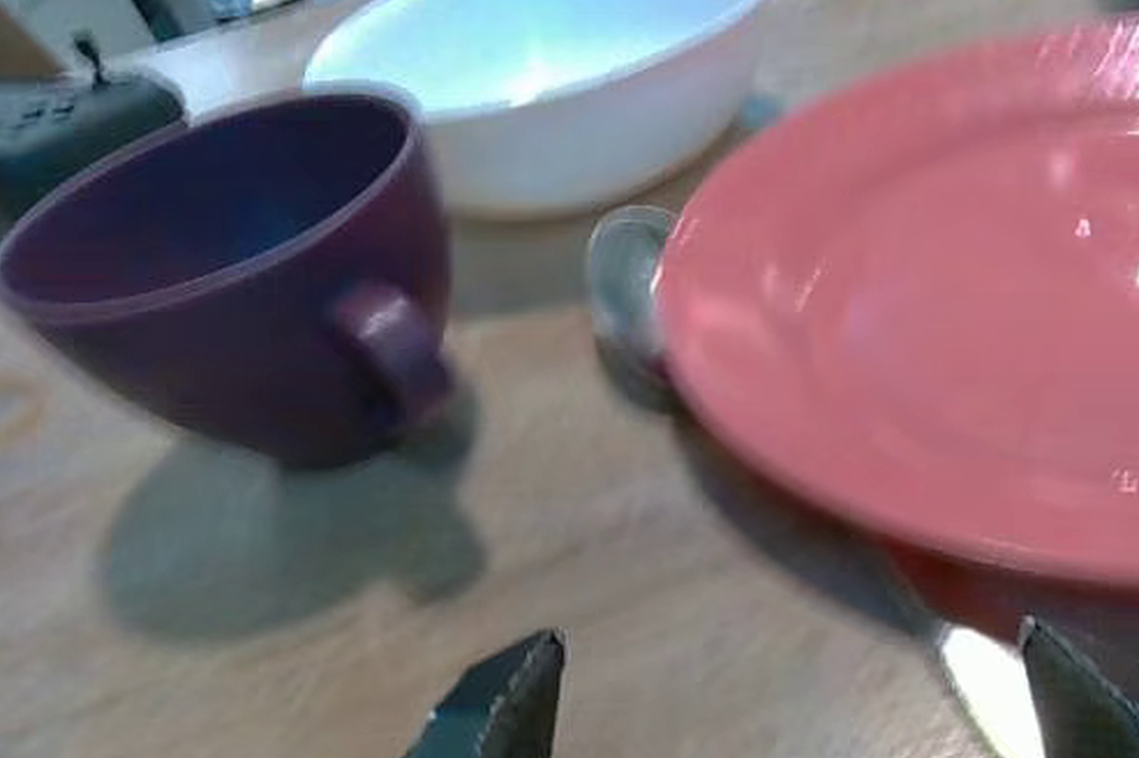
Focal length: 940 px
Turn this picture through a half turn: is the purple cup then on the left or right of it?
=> right
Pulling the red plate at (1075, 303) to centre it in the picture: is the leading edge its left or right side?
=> left
